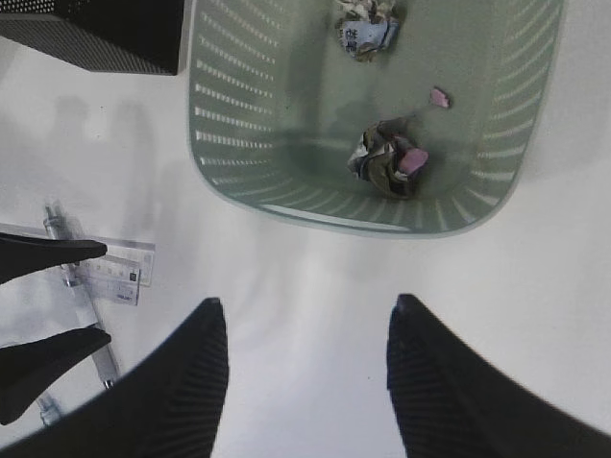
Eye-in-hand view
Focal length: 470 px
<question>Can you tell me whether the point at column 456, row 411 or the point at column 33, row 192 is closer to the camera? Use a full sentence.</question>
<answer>In this photo, of the point at column 456, row 411 and the point at column 33, row 192, the one closer to the camera is the point at column 456, row 411.</answer>
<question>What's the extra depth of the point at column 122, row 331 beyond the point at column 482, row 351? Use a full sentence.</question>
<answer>The extra depth of the point at column 122, row 331 over the point at column 482, row 351 is 6.4cm.</answer>
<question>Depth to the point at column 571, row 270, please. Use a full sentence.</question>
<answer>The point at column 571, row 270 is at a depth of 26.4cm.</answer>
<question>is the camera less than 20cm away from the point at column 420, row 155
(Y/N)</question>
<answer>N</answer>
